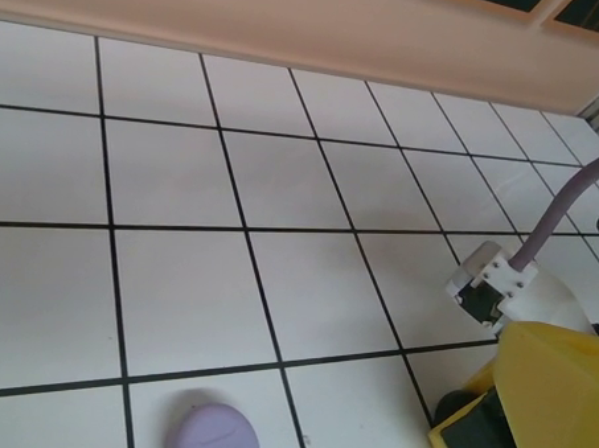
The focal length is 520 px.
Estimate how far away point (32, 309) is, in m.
0.296
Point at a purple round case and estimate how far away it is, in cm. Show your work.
Pixel: (213, 439)
Edges: (167, 435), (255, 435)
Span in the image = 255 - 167 = 88 px
True span ~ 4.7 cm
Distance from the camera = focal length * true span / span in the image = 520 * 4.7 / 88 = 27.8 cm
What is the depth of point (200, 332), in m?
0.325
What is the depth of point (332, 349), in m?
0.352
